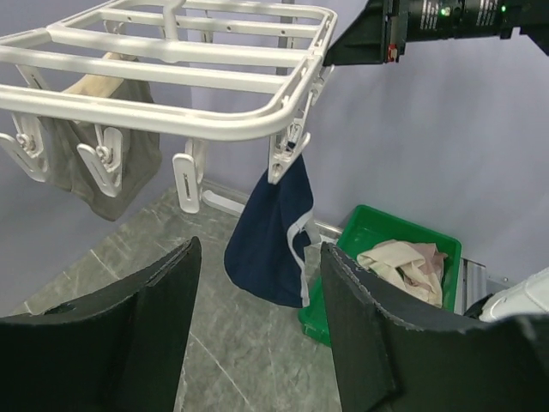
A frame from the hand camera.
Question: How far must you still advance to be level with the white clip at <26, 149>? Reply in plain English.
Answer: 10.7 centimetres.

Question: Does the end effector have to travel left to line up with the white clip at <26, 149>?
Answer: Yep

